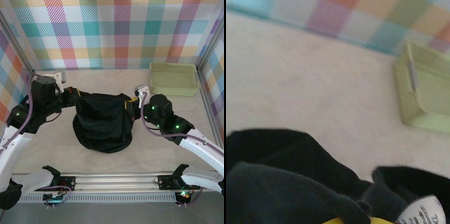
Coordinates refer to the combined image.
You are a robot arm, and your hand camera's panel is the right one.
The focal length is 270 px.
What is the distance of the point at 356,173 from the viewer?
1.708 feet

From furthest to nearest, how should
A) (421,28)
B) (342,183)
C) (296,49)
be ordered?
1. (421,28)
2. (296,49)
3. (342,183)

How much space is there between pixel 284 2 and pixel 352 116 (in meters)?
0.290

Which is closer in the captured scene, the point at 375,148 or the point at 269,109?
the point at 269,109

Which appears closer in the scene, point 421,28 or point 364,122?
point 364,122

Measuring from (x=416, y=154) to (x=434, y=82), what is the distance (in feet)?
0.886

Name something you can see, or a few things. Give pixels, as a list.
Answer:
- small white label [421,212]

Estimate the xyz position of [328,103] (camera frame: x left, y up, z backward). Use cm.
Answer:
(1.9, 1.7, -57.4)

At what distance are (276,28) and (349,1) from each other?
0.176 metres

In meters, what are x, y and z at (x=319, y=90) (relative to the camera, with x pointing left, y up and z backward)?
(0.038, 0.046, -0.581)

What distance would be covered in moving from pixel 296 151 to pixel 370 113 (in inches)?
8.85

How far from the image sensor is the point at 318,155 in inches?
18.63

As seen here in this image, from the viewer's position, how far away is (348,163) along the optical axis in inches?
20.62

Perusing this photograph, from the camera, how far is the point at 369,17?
2.191 feet

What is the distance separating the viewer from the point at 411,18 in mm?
686

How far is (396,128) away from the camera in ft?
2.067

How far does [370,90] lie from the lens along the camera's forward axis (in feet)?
2.135

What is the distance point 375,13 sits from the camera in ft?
2.157
